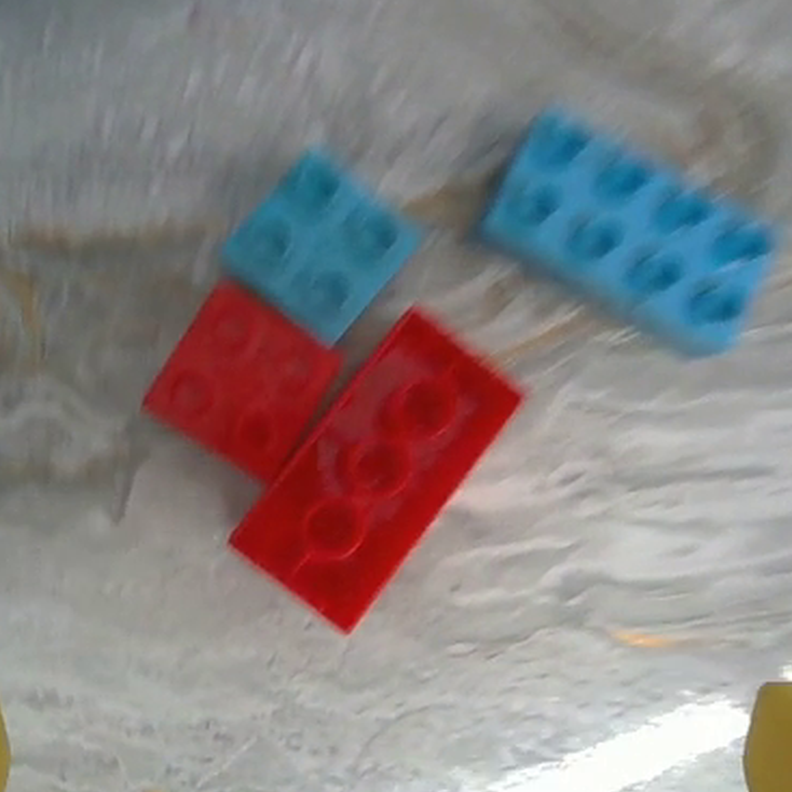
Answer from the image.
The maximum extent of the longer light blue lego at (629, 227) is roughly 6.3 cm.
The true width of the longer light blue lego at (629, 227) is 3.3 cm.
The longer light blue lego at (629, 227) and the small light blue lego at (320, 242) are 7.0 cm apart.
